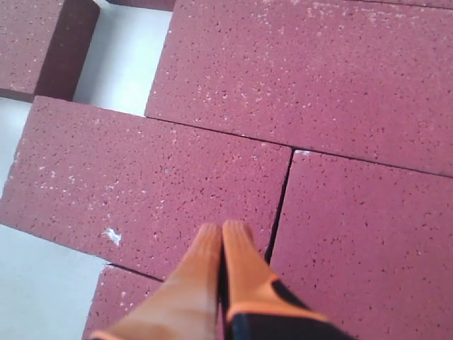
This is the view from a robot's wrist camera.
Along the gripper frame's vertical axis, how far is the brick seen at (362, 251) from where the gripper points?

Down by 7.0 centimetres.

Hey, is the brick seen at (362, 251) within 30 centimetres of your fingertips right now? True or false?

True.

